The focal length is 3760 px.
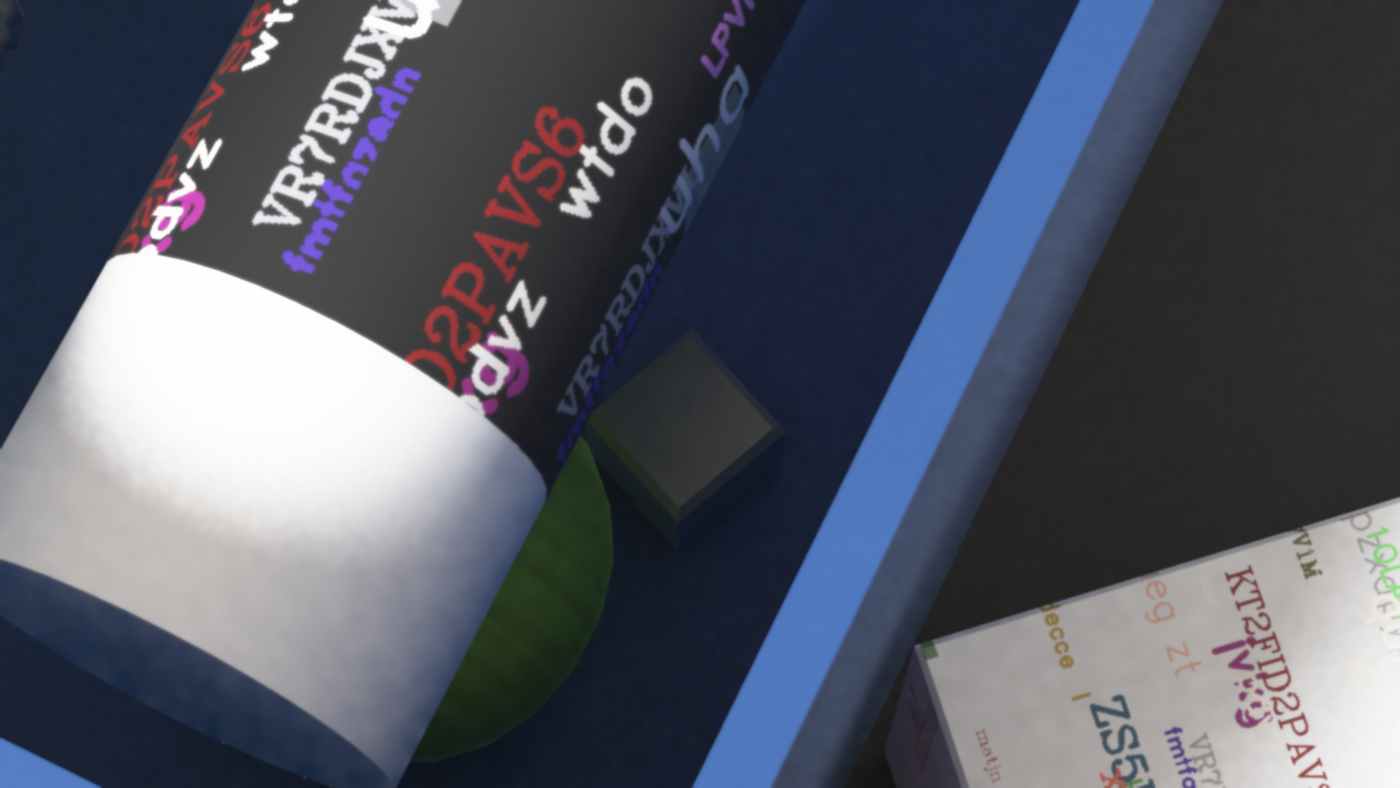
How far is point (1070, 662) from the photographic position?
1.535 feet

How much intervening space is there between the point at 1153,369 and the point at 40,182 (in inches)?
6.59

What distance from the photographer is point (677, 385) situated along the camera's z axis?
530mm

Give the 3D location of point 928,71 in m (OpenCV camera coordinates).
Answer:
(0.034, -0.048, 0.565)

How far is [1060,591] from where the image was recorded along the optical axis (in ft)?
1.792

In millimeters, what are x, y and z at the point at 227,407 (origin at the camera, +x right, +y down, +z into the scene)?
(-53, 2, 423)

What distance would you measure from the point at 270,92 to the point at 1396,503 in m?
0.150

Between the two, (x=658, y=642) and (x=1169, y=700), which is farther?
(x=658, y=642)

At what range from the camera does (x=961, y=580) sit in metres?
0.547

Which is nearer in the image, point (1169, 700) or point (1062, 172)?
point (1062, 172)

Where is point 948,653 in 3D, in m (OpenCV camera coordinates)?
(0.031, 0.032, 0.468)

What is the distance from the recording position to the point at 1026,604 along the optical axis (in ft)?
1.791

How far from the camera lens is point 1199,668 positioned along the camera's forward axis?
0.468m

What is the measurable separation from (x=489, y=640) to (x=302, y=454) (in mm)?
73

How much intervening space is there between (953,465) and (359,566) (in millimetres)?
68

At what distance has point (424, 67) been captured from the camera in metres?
0.436

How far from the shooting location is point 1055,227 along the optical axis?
40.4cm

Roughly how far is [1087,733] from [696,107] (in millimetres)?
91

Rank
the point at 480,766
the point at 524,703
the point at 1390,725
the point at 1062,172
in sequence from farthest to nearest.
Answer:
the point at 480,766 → the point at 524,703 → the point at 1390,725 → the point at 1062,172

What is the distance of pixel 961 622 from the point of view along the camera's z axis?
545 millimetres

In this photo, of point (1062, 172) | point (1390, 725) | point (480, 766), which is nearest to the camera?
point (1062, 172)

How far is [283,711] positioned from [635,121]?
0.265 ft
